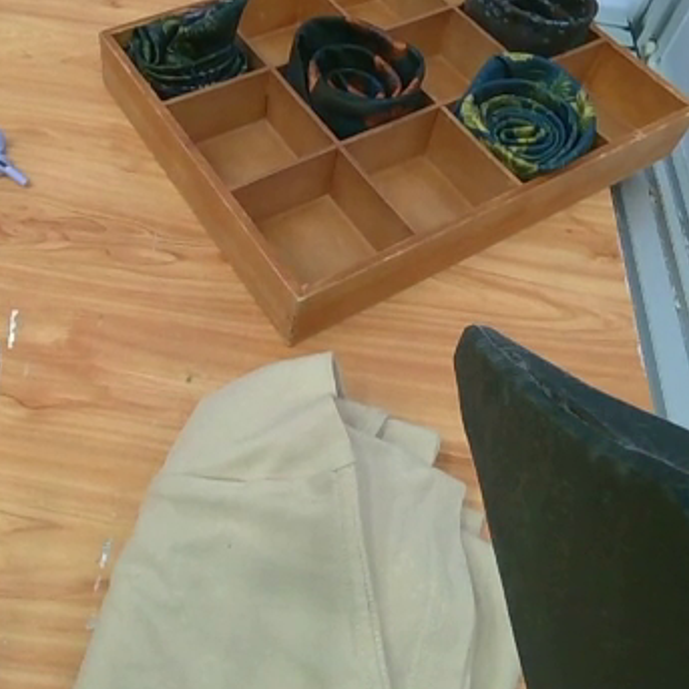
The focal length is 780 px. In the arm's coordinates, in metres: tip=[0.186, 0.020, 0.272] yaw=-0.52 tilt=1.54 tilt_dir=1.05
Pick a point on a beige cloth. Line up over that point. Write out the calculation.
Beige cloth: at (306, 581)
Where the gripper would land: (198, 634)
Offset right in the image ≈ 0.045 m
Offset up in the image ≈ 0.018 m
Image right, in the arm's axes = (cos(yaw), sin(yaw)) = (cos(-0.52), sin(-0.52)) = (0.868, -0.497)
Image up, in the arm's axes = (-sin(yaw), cos(yaw)) = (0.497, 0.868)
Move = offset right × image right + offset up × image up = 0.045 × (0.868, -0.497) + 0.018 × (0.497, 0.868) = (0.048, -0.007) m
New position = tip + move = (0.186, 0.020) + (0.048, -0.007) = (0.234, 0.013) m
Length of the move = √(0.048² + (-0.007)²) = 0.049 m
Lined up before the move (within 0.02 m)? 0.049 ≥ 0.02, so no
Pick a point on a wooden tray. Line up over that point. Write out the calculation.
Wooden tray: at (328, 223)
Where the gripper would land: (198, 634)
Offset right in the image ≈ 0.073 m
Offset up in the image ≈ 0.255 m
Image right, in the arm's axes = (cos(yaw), sin(yaw)) = (cos(-0.52), sin(-0.52)) = (0.868, -0.497)
Image up, in the arm's axes = (-sin(yaw), cos(yaw)) = (0.497, 0.868)
Move = offset right × image right + offset up × image up = 0.073 × (0.868, -0.497) + 0.255 × (0.497, 0.868) = (0.190, 0.185) m
New position = tip + move = (0.186, 0.020) + (0.190, 0.185) = (0.376, 0.205) m
Length of the move = √(0.190² + 0.185²) = 0.265 m
Lined up before the move (within 0.02 m)? 0.265 ≥ 0.02, so no
